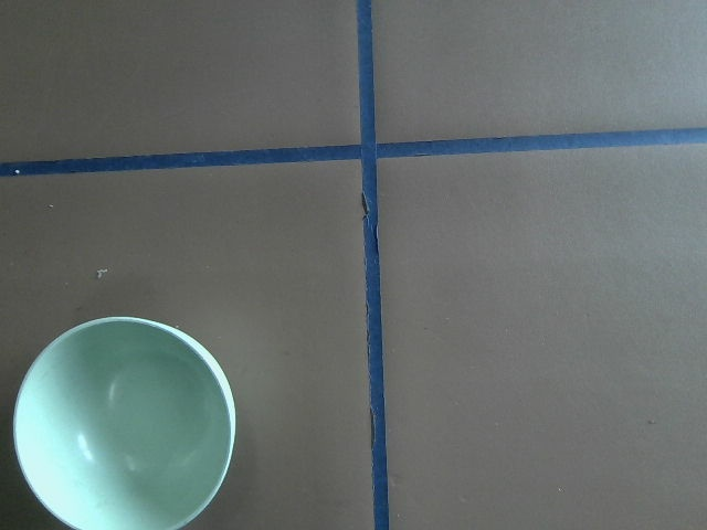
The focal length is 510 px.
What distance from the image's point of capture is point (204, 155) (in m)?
0.36

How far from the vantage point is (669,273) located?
13.69 inches

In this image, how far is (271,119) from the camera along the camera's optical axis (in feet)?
1.18

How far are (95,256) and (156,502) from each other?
0.17m

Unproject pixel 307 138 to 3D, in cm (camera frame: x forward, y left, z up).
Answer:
(35.7, 3.3, 8.7)

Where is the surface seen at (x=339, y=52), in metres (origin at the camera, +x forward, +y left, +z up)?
(0.356, 0.011, 0.147)

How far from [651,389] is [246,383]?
0.28 meters

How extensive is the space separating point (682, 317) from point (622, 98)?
155 millimetres

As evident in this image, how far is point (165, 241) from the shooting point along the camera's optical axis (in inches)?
14.27

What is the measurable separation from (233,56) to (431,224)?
7.17 inches

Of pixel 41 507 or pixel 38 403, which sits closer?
pixel 38 403

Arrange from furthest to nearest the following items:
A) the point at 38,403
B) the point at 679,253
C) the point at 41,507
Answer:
the point at 41,507 > the point at 679,253 > the point at 38,403

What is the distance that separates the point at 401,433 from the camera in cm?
35.6

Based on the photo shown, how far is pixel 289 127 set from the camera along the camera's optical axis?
1.174ft

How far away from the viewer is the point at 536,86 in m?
0.35

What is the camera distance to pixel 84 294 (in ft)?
1.20

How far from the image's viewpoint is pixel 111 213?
364 millimetres

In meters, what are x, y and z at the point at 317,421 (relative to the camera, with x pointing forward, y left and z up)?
(0.359, 0.026, -0.111)

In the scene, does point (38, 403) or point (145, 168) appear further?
point (145, 168)

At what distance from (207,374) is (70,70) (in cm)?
23.8

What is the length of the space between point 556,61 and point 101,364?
371mm

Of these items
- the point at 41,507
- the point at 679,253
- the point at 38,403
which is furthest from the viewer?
the point at 41,507
